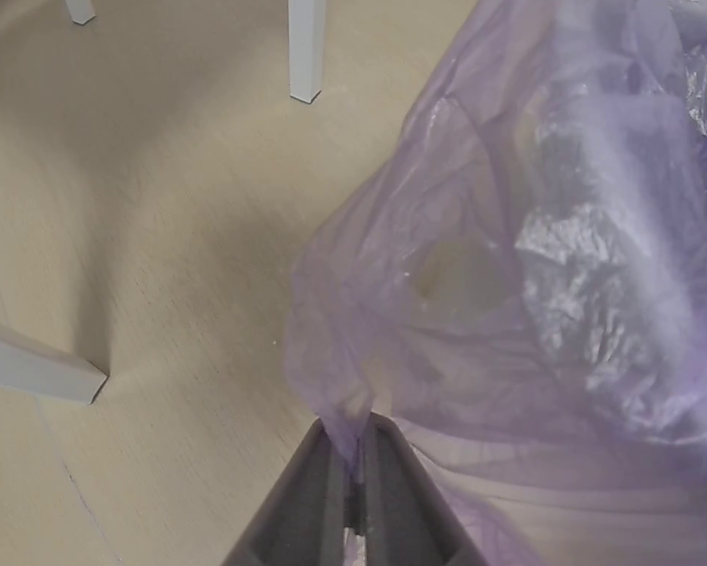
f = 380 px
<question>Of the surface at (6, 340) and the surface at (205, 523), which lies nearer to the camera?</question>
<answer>the surface at (6, 340)</answer>
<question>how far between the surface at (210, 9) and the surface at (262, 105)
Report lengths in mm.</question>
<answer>213 millimetres</answer>
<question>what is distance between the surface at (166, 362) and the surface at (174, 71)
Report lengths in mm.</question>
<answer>320 millimetres</answer>
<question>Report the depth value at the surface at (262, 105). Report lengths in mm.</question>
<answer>357 millimetres</answer>
